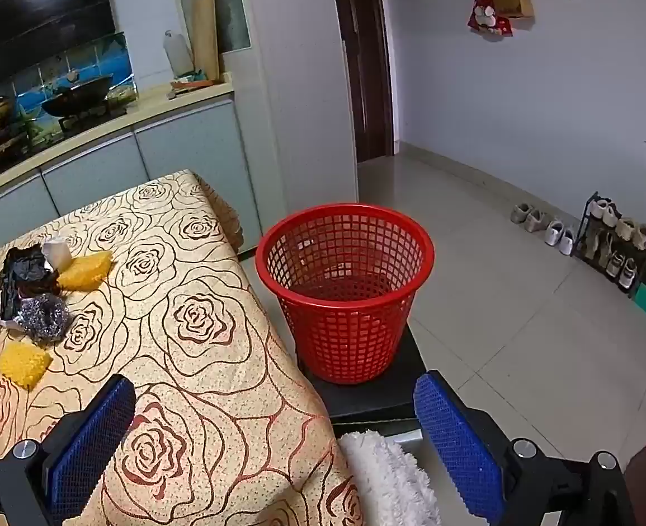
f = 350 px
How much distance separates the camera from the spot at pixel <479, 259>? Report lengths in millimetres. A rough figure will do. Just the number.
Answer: 1435
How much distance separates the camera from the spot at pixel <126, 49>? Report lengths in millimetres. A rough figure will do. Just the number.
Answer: 1205
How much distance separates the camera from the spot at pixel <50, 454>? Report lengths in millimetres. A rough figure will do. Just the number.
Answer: 52
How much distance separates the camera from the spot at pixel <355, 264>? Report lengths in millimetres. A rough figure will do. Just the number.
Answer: 515
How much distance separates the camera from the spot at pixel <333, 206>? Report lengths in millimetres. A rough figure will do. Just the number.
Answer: 477
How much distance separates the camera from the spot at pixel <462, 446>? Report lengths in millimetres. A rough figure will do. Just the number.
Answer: 77
